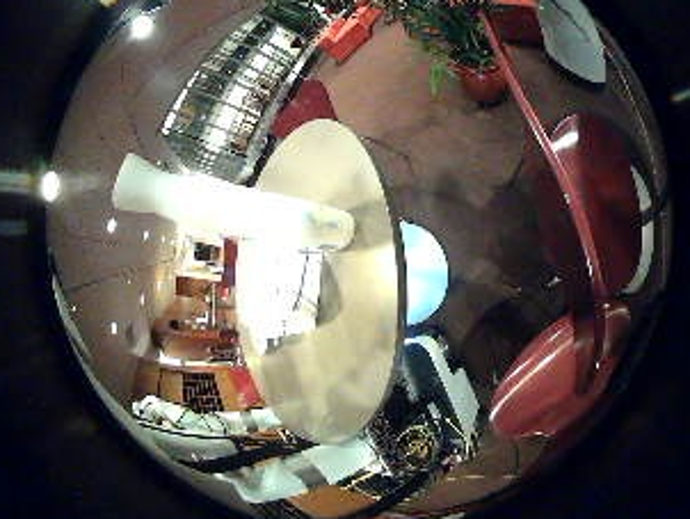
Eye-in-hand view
Looking at the point at x=257, y=259 and the point at x=295, y=284, what sits nearer the lens is the point at x=295, y=284.
Of the two, the point at x=487, y=341 and the point at x=362, y=161, the farther is the point at x=487, y=341.
Seen from the camera, the point at x=323, y=140 lies at a depth of 29.0 centimeters.
The depth at the point at x=382, y=355 is 17.1 centimeters.
From the viewpoint of this photo, the point at x=389, y=92 is 106.2 centimeters away.
Measured in 3D, the distance from the point at x=389, y=92 to the point at x=362, y=161 is 164.8 centimeters.
